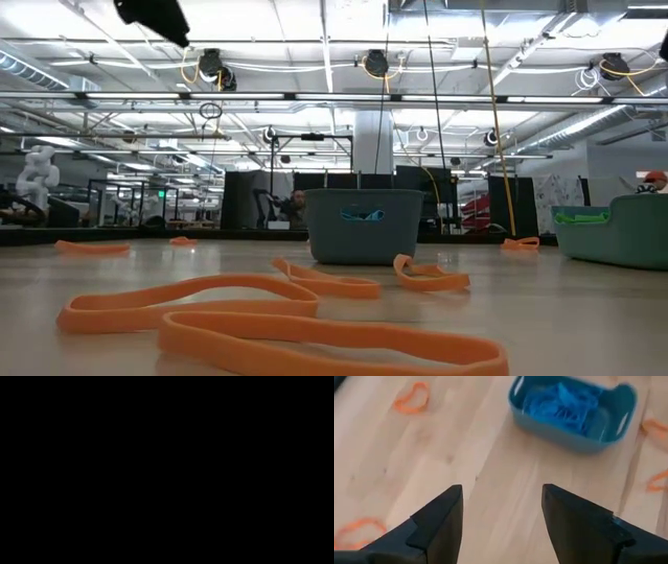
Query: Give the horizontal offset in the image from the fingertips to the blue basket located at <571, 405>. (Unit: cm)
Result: right 12.2
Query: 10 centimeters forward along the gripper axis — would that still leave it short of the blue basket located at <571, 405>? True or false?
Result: True.
